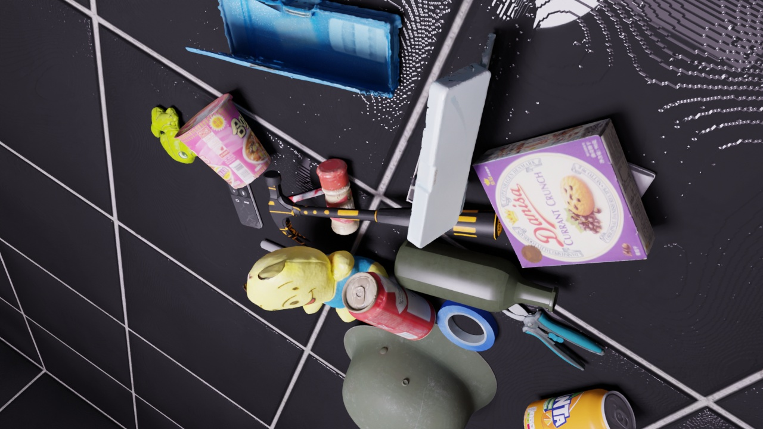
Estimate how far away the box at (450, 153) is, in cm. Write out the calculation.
Opposite edges: (489, 33), (447, 231)
Real span parallel to the image plane ≈ 20.7 cm
Span in pixels = √((489 − 447)² + (231 − 33)²) = 202 px
Focal length ≈ 550 px
Distance = focal length × real span / span in pixels = 550 × 20.7 / 202 = 56.4 cm
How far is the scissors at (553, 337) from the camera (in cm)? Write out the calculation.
Opposite edges: (515, 304), (601, 355)
Real span parallel to the image plane ≈ 13.6 cm
Span in pixels = √((601 − 515)² + (355 − 304)²) = 100 px
Distance = focal length × real span / span in pixels = 550 × 13.6 / 100 = 74.8 cm
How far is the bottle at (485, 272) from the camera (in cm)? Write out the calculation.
Opposite edges: (394, 260), (556, 301)
Real span parallel to the image plane ≈ 21.7 cm
Span in pixels = √((556 − 394)² + (301 − 260)²) = 167 px
Distance = focal length × real span / span in pixels = 550 × 21.7 / 167 = 71.5 cm
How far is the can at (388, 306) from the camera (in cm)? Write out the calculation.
Opposite edges: (343, 286), (433, 326)
Real span parallel to the image plane ≈ 13.9 cm
Span in pixels = √((433 − 343)² + (326 − 286)²) = 98 px
Distance = focal length × real span / span in pixels = 550 × 13.9 / 98 = 78.0 cm
